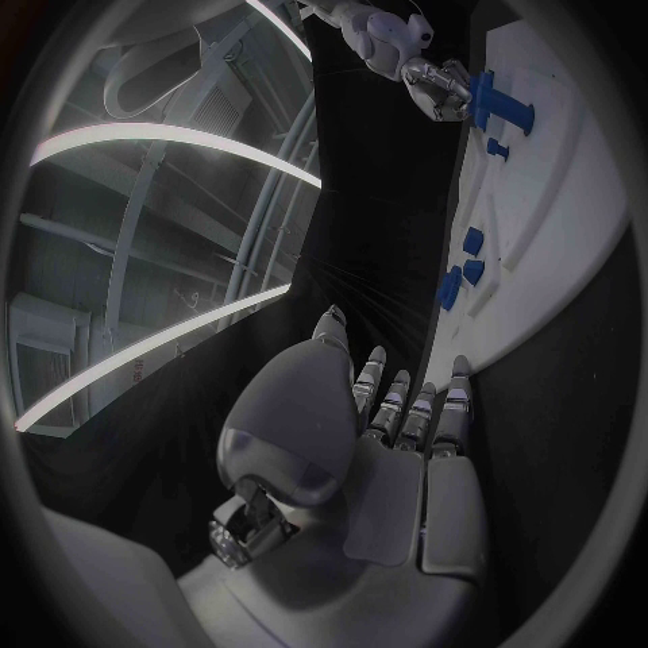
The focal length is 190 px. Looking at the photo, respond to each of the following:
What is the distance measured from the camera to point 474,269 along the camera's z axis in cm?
10.4

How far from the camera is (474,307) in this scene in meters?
0.106

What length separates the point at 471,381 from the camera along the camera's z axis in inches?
4.00
